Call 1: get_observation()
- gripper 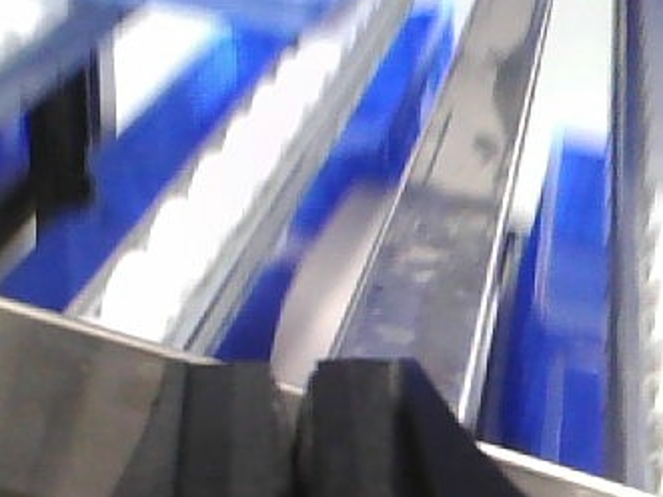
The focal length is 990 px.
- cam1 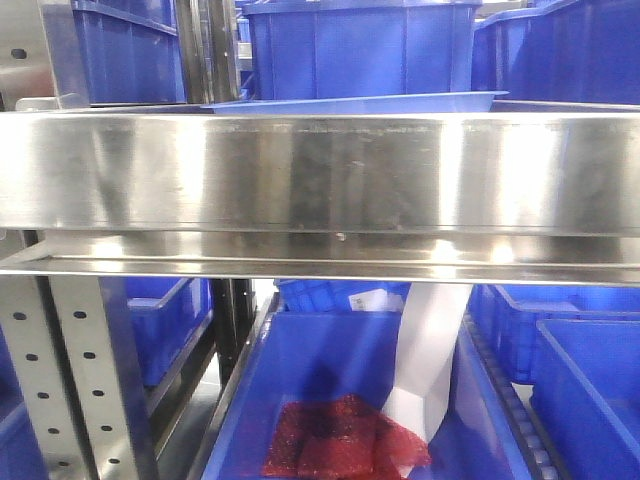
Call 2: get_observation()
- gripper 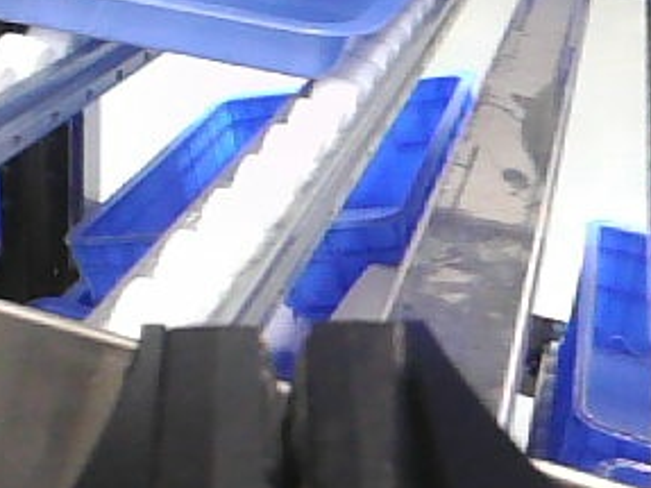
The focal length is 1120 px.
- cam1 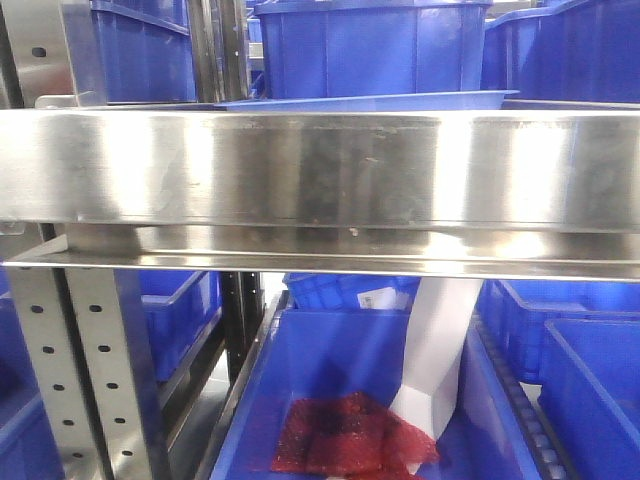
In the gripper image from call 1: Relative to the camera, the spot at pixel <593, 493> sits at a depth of 24 cm.
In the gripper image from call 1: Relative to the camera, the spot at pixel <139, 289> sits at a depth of 31 cm.
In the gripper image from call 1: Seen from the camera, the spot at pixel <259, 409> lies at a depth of 11 cm.
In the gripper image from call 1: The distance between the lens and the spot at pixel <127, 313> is 30 cm.
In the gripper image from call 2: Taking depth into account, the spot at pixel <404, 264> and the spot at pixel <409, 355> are 23 cm apart.
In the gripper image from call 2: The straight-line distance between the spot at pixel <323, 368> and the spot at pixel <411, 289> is 22 cm.
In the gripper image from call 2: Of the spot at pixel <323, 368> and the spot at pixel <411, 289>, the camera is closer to the spot at pixel <323, 368>.
